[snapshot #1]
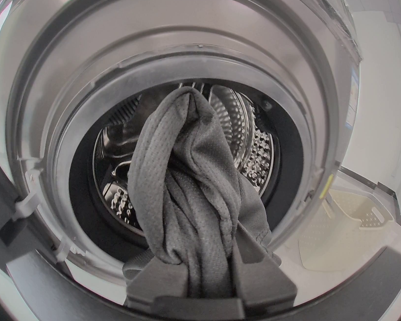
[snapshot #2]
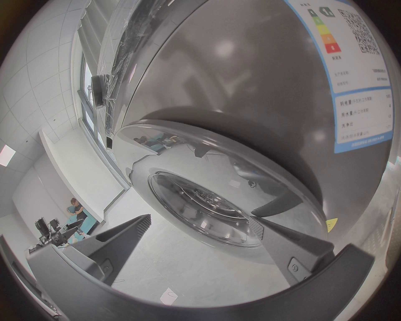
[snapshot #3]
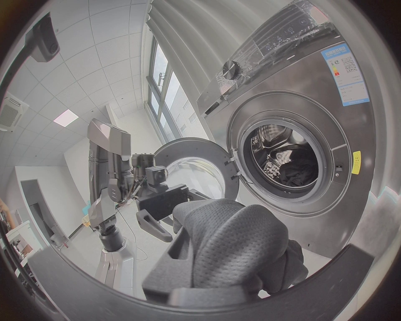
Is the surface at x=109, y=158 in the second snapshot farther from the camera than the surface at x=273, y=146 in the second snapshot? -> Yes
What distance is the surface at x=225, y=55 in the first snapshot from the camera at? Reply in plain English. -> Looks like 0.07 meters.
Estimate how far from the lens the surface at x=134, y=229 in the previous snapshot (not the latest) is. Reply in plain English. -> Estimated at 0.07 meters.
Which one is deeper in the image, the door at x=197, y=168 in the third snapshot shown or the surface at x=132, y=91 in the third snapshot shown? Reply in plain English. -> The surface at x=132, y=91 in the third snapshot shown sits farther back.
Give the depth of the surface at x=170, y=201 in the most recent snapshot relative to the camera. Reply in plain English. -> I'd say 0.19 meters.
